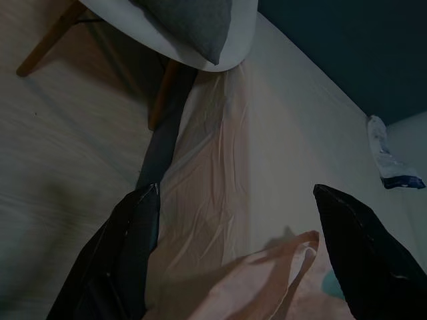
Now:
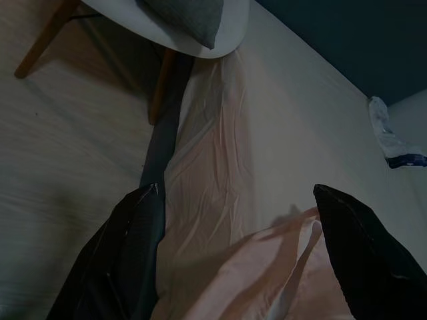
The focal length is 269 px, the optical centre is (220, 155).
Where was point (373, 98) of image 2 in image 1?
[373, 117]
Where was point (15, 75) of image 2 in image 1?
[16, 72]
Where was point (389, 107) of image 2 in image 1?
[388, 126]
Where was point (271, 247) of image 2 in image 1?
[263, 271]
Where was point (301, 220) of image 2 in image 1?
[295, 245]
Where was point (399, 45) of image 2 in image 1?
[401, 68]
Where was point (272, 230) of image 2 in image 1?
[265, 252]
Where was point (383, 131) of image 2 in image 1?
[381, 151]
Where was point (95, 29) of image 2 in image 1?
[100, 31]
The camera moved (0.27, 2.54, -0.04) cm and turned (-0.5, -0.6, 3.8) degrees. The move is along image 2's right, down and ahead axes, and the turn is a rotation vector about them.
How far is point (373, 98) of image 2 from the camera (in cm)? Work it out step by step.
Match in image 1: (373, 117)
Lens distortion: small
With the camera's turn undone = (373, 117) rotated by (0.5, 0.6, -3.8) degrees = (374, 104)
Parallax in y = 104 - 98 = 6 px, too small to triangulate
Depth ≈ 112.9 cm
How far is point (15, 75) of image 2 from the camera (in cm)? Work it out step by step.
Match in image 1: (16, 72)
Lens distortion: too large to triangulate
Depth ≈ 70.9 cm
